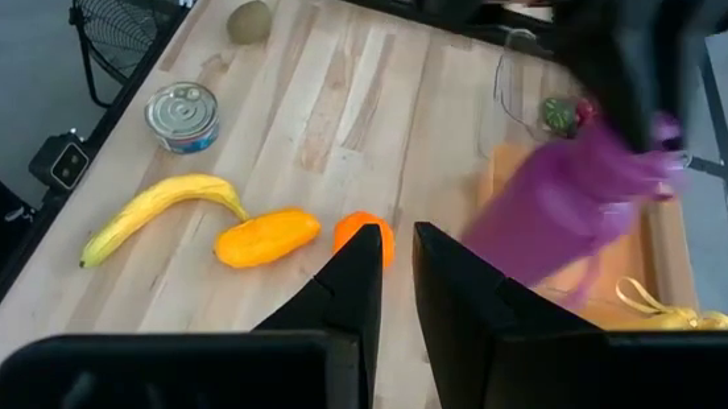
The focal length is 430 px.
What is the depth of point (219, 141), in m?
0.559
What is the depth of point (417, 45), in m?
0.699
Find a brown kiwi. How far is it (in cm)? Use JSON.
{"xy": [251, 19], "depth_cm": 61.9}
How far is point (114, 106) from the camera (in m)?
0.561
